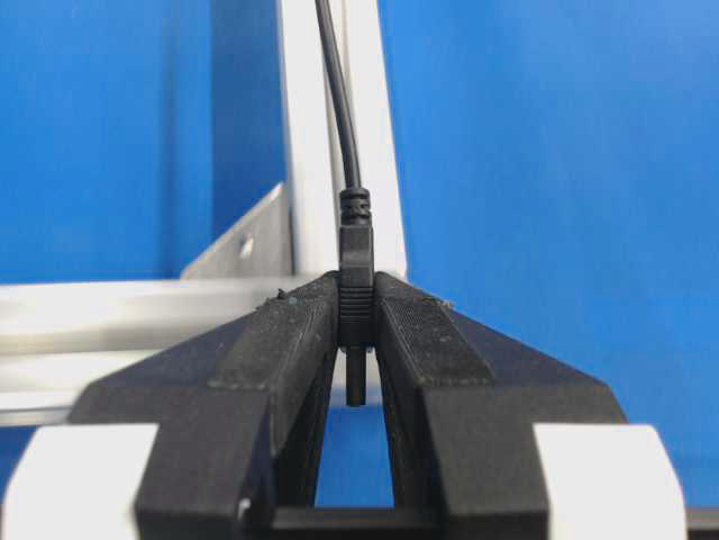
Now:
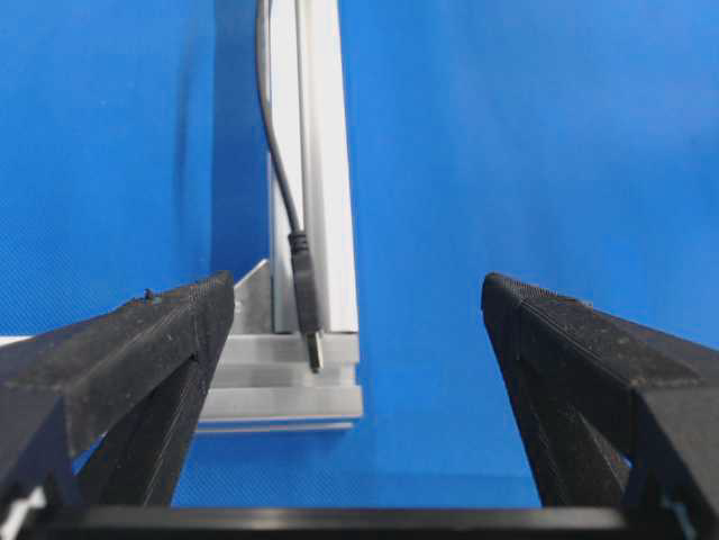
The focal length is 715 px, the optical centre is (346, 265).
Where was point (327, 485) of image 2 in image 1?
[374, 477]
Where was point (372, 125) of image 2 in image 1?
[413, 22]
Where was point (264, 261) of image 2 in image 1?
[279, 188]
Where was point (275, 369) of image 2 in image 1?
hidden
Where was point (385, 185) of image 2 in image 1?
[433, 94]
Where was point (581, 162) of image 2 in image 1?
[679, 60]
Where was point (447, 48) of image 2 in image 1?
out of view
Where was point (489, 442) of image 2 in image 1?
hidden
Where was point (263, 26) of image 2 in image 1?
out of view
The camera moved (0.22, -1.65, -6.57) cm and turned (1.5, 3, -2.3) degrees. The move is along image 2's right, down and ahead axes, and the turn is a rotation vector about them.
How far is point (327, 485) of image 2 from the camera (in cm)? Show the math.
In image 1: (374, 477)
Lens distortion: small
With the camera's turn undone = (374, 477) rotated by (-1.5, -3, 2.3) degrees = (328, 498)
Shift in y = 498 - 485 = 13 px
Pixels from centre = 498 - 265 = 233 px
Depth = (focal length * move down - pixels from centre * move ahead) / shift = (715 * (-1.65) - 233 * (-6.57)) / 13 = (-1179.75 - (-1530.81)) / 13 = 351.06 / 13 = 27.0 cm
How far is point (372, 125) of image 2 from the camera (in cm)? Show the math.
In image 1: (413, 22)
Lens distortion: small
With the camera's turn undone = (413, 22) rotated by (-1.5, -3, 2.3) degrees = (384, 46)
Shift in y = 46 - 125 = -79 px
Pixels from centre = 46 - 265 = -219 px
Depth = (focal length * move down - pixels from centre * move ahead) / shift = (715 * (-1.65) - (-219) * (-6.57)) / (-79) = (-1179.75 - 1438.83) / (-79) = -2618.58 / (-79) = 33.1 cm
